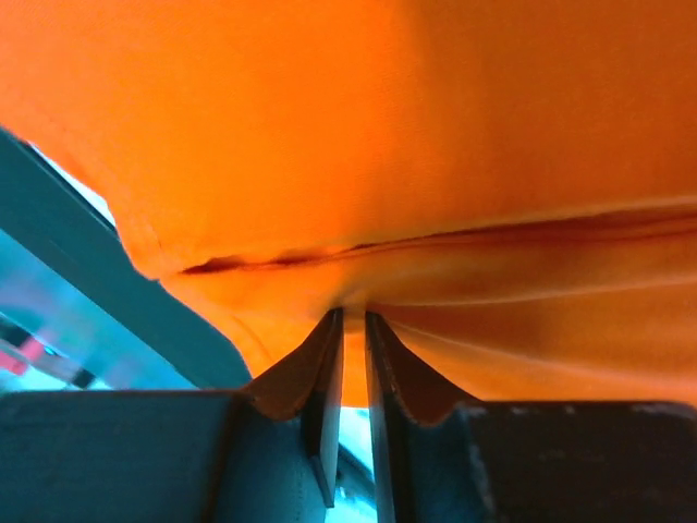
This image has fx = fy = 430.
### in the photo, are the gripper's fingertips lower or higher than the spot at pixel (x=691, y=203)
The gripper's fingertips are lower in the photo.

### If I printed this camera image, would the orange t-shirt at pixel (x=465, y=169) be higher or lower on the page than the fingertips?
The orange t-shirt at pixel (x=465, y=169) is higher in the camera image.

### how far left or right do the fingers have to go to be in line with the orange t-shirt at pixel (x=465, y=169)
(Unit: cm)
Maybe 2.7 cm right.

